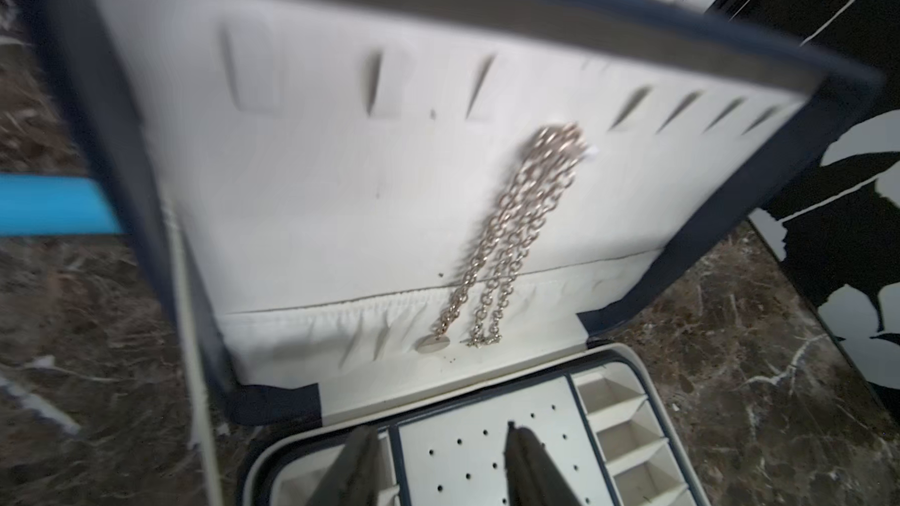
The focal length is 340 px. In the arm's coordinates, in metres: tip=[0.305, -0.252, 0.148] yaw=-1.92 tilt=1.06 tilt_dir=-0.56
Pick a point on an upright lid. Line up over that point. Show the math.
Upright lid: at (333, 192)
Spot straight below the gripper: (389, 453)
Offset right in the picture ≈ -0.040 m
Offset up in the picture ≈ 0.057 m
Picture right, in the arm's axes = (cos(yaw), sin(yaw)) = (cos(-1.92), sin(-1.92)) = (-0.342, -0.940)
Picture up, in the arm's axes = (-sin(yaw), cos(yaw)) = (0.940, -0.342)
Move = offset right × picture right + offset up × picture up = -0.040 × (-0.342, -0.940) + 0.057 × (0.940, -0.342) = (0.067, 0.018) m
Target = tip + move = (0.305, -0.252) + (0.067, 0.018) = (0.372, -0.234) m
Length of the move = √(0.067² + 0.018²) = 0.069 m
Lined up to begin with (within 0.02 m)? 0.069 ≥ 0.02, so no
